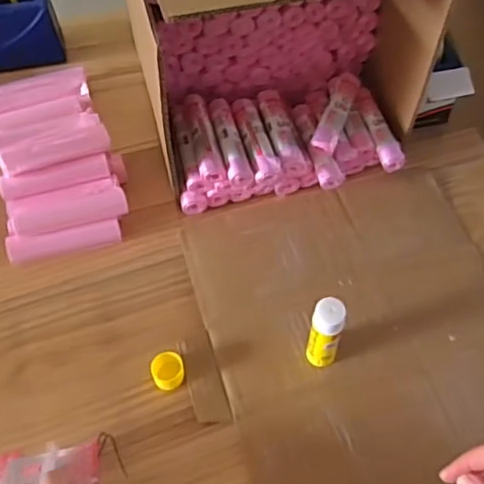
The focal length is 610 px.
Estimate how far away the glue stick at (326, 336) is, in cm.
59.7
